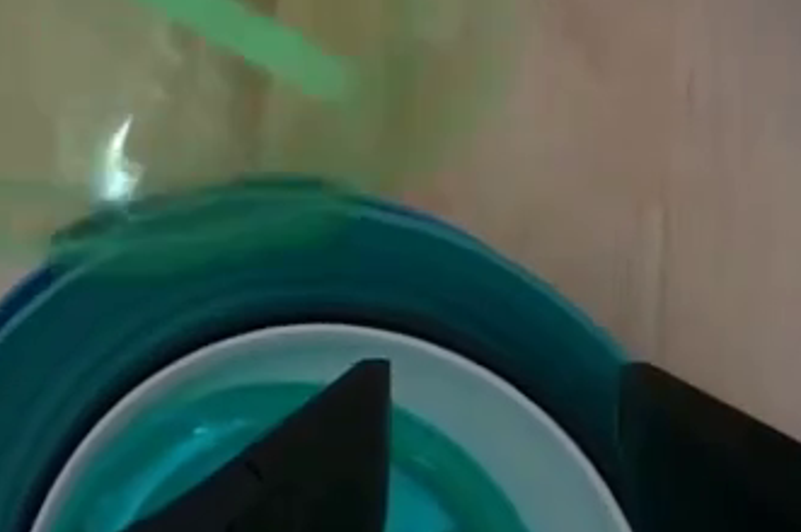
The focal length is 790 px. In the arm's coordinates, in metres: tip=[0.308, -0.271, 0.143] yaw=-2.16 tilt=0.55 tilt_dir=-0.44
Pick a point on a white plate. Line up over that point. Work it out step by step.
White plate: at (572, 525)
Where the gripper would land: (520, 410)
Gap right in the picture: about 0.013 m
Gap up in the picture: about -0.032 m
Picture right, in the arm's axes = (cos(yaw), sin(yaw)) = (cos(-2.16), sin(-2.16)) = (-0.556, -0.831)
Picture up, in the arm's axes = (-sin(yaw), cos(yaw)) = (0.831, -0.556)
Move = gap right * picture right + gap up * picture up = 0.013 * (-0.556, -0.831) + (-0.032) * (0.831, -0.556) = (-0.034, 0.007) m
Target = tip + move = (0.308, -0.271) + (-0.034, 0.007) = (0.274, -0.264) m
Length of the move = sqrt((-0.034)^2 + 0.007^2) = 0.035 m
Lined up to begin with (within 0.02 m)? 0.035 >= 0.02, so no
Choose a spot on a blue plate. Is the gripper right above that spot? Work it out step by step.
Blue plate: at (463, 284)
Where the gripper would land: (520, 410)
Gap right in the picture: about -0.016 m
Gap up in the picture: about 0.036 m
Picture right, in the arm's axes = (cos(yaw), sin(yaw)) = (cos(-2.16), sin(-2.16)) = (-0.556, -0.831)
Picture up, in the arm's axes = (-sin(yaw), cos(yaw)) = (0.831, -0.556)
Move = gap right * picture right + gap up * picture up = -0.016 * (-0.556, -0.831) + 0.036 * (0.831, -0.556) = (0.039, -0.007) m
Target = tip + move = (0.308, -0.271) + (0.039, -0.007) = (0.347, -0.278) m
Length of the move = sqrt(0.039^2 + (-0.007)^2) = 0.040 m
Lined up (within 0.02 m)? 0.040 >= 0.02, so no
